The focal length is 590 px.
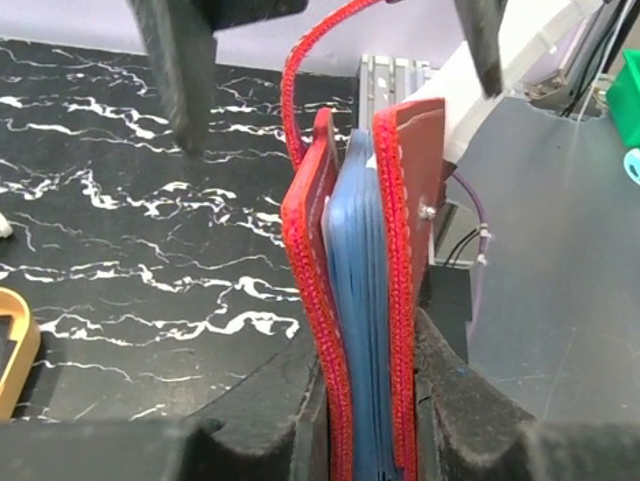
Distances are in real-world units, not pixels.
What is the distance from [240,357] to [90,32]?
0.52 m

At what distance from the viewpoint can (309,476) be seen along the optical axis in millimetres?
65

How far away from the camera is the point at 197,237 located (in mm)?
641

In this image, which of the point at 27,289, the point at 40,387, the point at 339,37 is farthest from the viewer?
the point at 339,37

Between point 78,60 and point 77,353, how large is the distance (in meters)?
0.41

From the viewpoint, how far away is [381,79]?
80.7 cm

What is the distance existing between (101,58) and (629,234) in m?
0.71

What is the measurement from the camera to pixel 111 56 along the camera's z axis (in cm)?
79.2

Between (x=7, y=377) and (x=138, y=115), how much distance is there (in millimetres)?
354

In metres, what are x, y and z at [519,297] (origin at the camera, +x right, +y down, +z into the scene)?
(0.219, 0.062, 0.627)

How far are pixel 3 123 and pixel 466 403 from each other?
75.0 cm

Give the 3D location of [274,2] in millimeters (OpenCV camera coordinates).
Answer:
(-16, -90, 226)

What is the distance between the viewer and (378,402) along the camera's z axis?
0.321ft

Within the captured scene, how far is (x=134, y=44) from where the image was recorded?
828 mm

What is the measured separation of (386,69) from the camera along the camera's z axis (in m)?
0.82

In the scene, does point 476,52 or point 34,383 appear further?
point 34,383

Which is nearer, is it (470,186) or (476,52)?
(476,52)

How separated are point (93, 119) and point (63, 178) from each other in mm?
94

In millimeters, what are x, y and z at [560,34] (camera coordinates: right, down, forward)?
(205, -175, 482)

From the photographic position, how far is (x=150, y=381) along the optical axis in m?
0.55

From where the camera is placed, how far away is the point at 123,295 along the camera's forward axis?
0.59 m

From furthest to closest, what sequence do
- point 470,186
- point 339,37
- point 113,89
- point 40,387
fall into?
point 339,37
point 113,89
point 470,186
point 40,387

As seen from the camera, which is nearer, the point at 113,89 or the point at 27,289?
the point at 27,289
